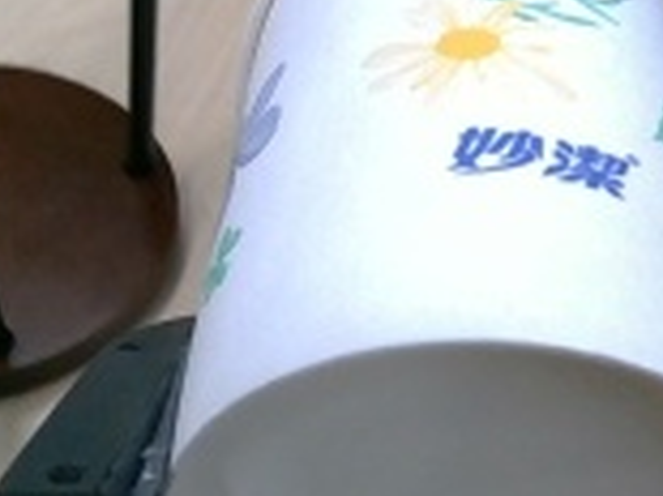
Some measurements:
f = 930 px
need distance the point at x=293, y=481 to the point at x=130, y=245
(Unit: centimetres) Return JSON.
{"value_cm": 17.4}
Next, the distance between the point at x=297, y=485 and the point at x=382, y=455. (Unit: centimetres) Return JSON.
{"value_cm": 0.7}
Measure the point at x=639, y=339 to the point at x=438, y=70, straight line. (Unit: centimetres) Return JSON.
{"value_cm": 2.9}
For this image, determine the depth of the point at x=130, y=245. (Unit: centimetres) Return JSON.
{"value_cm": 23.3}
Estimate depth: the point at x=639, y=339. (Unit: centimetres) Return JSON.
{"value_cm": 5.9}
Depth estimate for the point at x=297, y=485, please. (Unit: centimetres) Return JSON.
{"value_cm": 6.7}
